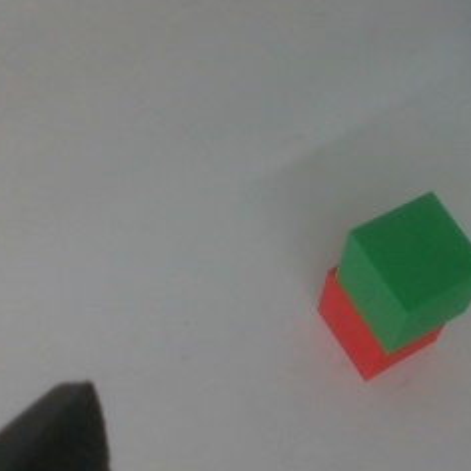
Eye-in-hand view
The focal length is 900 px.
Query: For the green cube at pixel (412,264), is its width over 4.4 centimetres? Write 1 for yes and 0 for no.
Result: 1
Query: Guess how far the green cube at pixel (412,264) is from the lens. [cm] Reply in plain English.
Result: From the lens, the green cube at pixel (412,264) is about 42.9 centimetres away.
